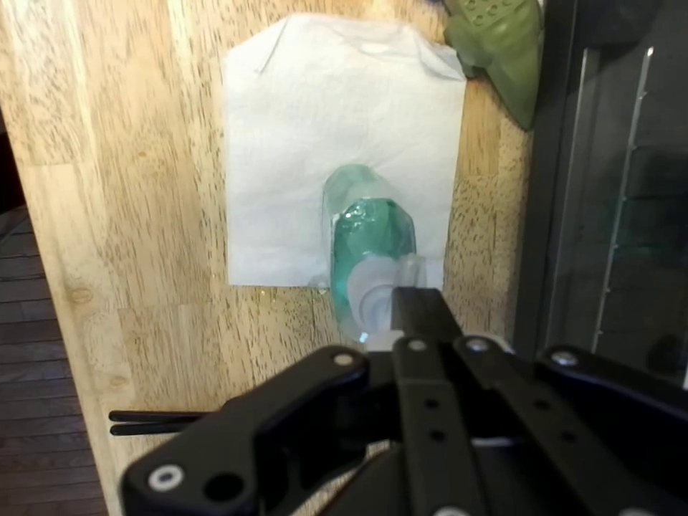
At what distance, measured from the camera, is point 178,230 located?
1.102ft

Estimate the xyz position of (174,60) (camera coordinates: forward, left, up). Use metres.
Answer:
(0.302, 0.098, 0.114)

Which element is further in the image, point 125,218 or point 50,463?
point 50,463

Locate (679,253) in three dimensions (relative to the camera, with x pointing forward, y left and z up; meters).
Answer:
(0.244, -0.151, 0.002)

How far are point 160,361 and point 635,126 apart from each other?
32.1 centimetres

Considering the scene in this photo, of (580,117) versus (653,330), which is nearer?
(653,330)

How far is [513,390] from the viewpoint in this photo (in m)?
0.103

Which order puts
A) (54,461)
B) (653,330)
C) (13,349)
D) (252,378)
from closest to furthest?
(653,330), (252,378), (13,349), (54,461)

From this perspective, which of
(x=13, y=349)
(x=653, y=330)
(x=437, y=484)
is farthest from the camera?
(x=13, y=349)

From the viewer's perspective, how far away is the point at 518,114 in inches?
12.11

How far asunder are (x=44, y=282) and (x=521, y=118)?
4.288 ft

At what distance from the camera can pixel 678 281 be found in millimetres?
246

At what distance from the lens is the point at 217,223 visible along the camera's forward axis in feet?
1.104

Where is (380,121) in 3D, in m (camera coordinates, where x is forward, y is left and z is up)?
(0.319, -0.022, 0.082)

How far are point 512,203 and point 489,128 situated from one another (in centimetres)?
5.2

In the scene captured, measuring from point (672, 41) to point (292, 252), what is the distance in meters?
0.226

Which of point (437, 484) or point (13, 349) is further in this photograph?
point (13, 349)

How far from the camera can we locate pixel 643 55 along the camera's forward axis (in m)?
0.248

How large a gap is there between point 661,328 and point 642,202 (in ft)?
0.201

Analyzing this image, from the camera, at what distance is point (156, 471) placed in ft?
0.280

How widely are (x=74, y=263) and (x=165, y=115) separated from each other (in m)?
0.116

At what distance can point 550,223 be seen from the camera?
311mm

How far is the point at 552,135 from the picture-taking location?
0.976ft
